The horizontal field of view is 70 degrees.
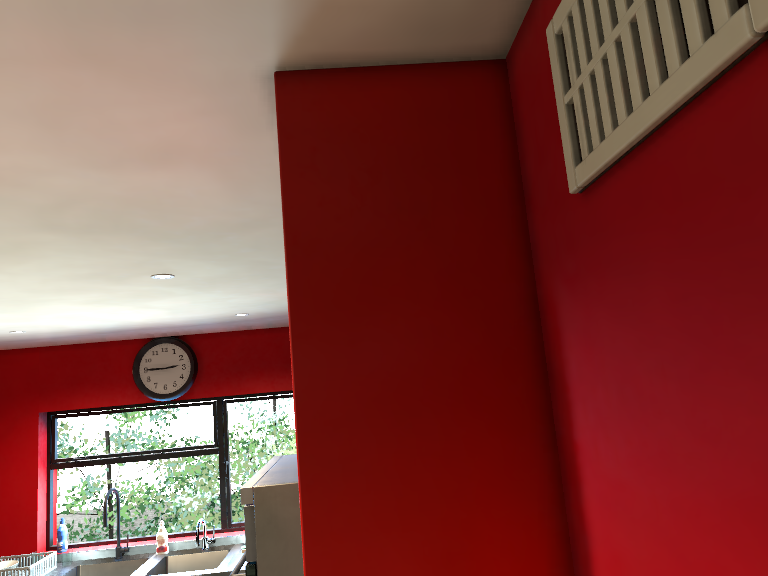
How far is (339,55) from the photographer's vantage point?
30.22 inches

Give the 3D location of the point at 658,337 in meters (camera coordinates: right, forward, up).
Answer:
(0.230, 0.462, -0.042)

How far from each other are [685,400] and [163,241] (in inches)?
58.98

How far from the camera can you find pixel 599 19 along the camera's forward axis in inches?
19.88

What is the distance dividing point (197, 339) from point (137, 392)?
23.11 inches

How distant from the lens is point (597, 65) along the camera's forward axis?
1.660 ft

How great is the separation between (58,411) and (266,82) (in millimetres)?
4315

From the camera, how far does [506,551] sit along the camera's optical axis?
698 mm

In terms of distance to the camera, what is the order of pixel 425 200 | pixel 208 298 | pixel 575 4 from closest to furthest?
pixel 575 4
pixel 425 200
pixel 208 298

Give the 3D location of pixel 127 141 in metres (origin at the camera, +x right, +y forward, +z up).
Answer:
(-0.452, 0.969, 0.258)

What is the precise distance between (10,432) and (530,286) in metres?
4.59

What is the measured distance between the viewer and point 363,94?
2.590 ft

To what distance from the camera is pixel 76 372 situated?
4.18m

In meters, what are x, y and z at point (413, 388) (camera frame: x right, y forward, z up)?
(0.039, 0.725, -0.133)

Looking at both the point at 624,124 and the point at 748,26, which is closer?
the point at 748,26

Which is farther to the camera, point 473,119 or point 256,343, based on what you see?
point 256,343

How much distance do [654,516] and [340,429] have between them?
372 mm

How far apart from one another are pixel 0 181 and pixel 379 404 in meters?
0.92

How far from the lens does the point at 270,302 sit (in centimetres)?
298.5

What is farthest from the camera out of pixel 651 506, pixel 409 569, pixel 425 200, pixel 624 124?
pixel 425 200

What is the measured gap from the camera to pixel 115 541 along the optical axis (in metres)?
4.10

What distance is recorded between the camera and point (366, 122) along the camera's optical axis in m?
0.78

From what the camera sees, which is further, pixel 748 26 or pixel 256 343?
pixel 256 343
